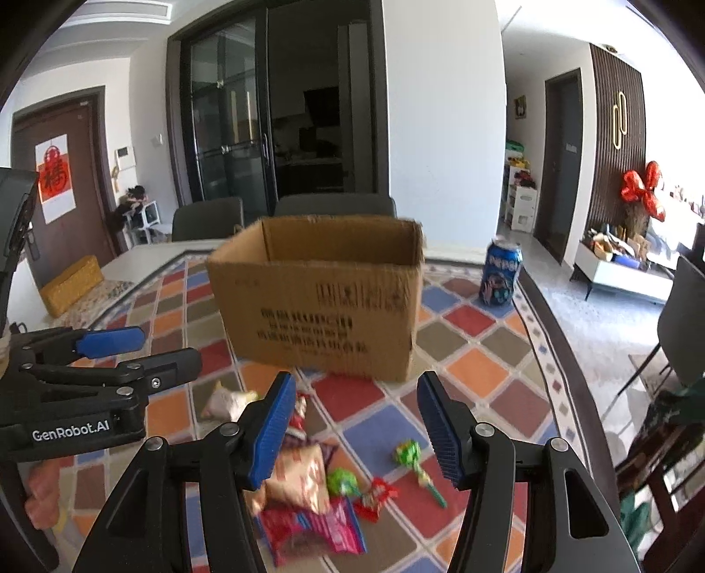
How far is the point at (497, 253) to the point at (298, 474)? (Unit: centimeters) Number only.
40.0
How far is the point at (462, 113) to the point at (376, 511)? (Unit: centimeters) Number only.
146.9
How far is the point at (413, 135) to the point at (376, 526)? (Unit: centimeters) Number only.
142.6
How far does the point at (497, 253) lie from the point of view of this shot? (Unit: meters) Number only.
0.383
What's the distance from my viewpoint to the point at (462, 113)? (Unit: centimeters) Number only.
101.2
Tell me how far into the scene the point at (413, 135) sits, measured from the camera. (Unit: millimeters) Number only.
1136
